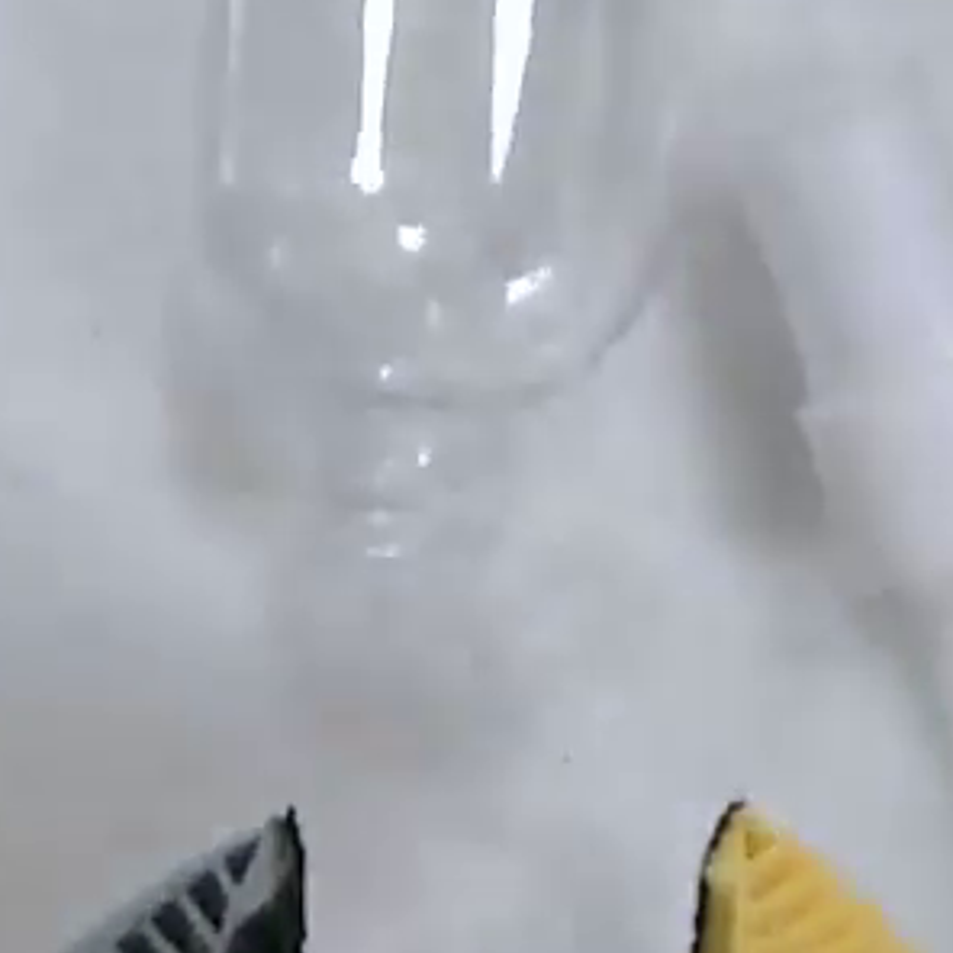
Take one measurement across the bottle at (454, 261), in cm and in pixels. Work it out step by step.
Physical size ~ 4.4 cm
Endpoints: (199, 257), (644, 264)
Size in the image = sqrt((644 - 199)**2 + (264 - 257)**2) = 445 px
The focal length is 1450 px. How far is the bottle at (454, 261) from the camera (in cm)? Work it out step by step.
Depth = focal length * physical size / size in the image = 1450 * 4.4 / 445 = 14.3 cm
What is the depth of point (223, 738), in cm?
16.2
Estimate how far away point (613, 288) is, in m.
0.142
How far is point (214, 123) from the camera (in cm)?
14.4
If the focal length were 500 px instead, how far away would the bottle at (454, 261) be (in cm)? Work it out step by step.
Depth = focal length * physical size / size in the image = 500 * 4.4 / 445 = 4.9 cm
